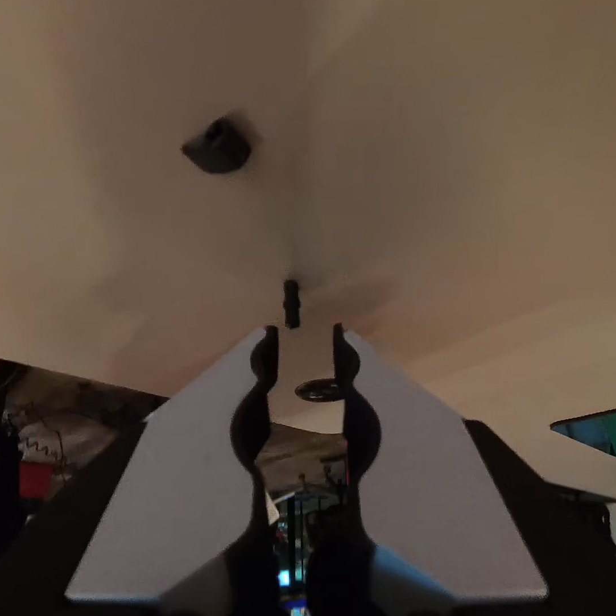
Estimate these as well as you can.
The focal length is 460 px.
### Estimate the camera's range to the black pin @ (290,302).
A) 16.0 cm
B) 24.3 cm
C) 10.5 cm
A) 16.0 cm

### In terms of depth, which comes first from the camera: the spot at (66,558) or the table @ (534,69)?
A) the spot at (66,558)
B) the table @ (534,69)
A) the spot at (66,558)

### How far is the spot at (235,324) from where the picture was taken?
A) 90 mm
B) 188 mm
B) 188 mm

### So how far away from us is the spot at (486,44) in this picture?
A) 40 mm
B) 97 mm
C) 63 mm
B) 97 mm

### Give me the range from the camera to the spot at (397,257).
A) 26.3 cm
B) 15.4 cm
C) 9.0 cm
B) 15.4 cm

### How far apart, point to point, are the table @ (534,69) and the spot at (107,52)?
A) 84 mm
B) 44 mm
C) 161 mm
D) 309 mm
A) 84 mm

